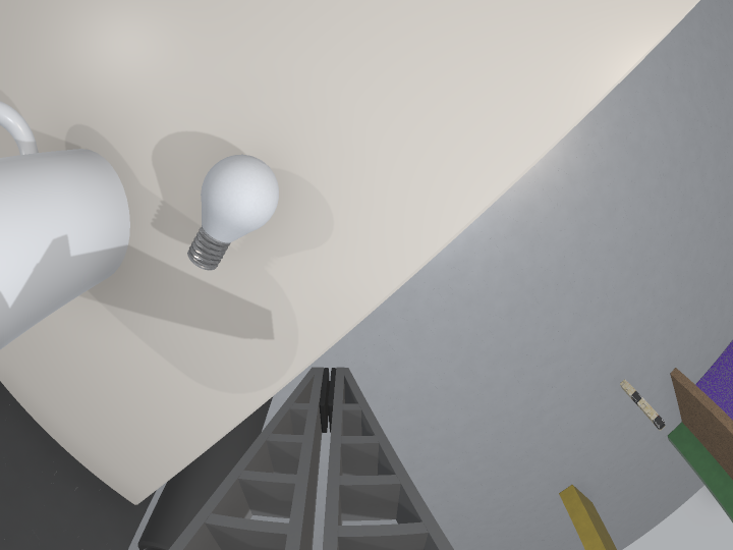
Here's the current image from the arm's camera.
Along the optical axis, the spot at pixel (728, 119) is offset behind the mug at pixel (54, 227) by seventy-four centimetres.
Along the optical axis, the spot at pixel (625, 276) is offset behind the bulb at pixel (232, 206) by ninety-six centimetres.
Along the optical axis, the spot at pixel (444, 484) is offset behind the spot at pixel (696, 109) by fifty-eight centimetres.
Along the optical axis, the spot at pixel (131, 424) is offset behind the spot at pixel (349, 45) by six centimetres.
